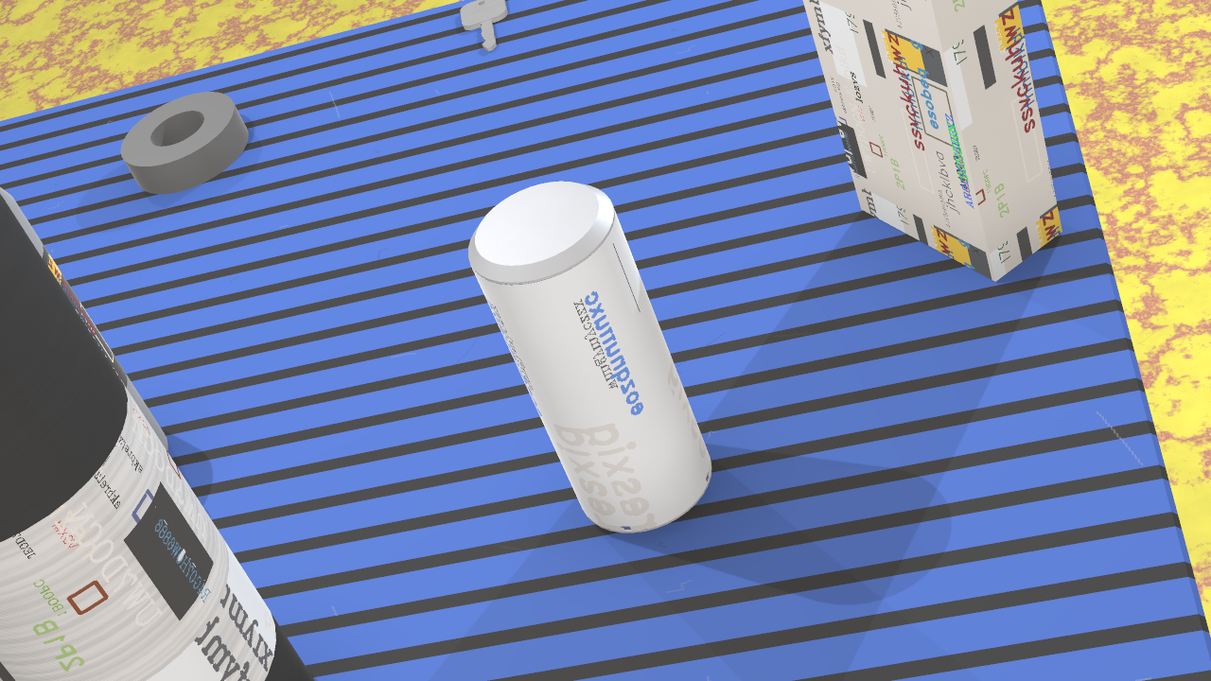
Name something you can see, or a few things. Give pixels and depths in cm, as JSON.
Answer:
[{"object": "key", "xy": [483, 18], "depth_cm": 103.4}]

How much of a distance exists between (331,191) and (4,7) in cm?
243.8

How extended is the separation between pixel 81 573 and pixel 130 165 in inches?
18.41

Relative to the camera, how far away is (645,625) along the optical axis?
664 mm

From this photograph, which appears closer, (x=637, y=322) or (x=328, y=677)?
(x=637, y=322)

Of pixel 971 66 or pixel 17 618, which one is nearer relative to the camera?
pixel 17 618

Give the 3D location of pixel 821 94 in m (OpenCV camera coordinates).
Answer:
(0.103, -0.117, 0.881)

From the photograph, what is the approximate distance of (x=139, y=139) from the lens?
1.018 m

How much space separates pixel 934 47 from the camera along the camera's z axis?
677mm

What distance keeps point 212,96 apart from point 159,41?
1938 mm

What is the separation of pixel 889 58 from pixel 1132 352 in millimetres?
144

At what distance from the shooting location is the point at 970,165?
2.318ft

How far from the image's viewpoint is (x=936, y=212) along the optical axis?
2.460ft

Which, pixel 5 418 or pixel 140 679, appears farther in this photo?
pixel 140 679

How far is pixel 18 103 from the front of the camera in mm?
2868

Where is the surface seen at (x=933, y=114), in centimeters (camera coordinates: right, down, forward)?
(12.5, -8.6, 70.6)

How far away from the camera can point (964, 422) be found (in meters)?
0.691

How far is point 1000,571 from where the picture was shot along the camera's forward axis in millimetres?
633
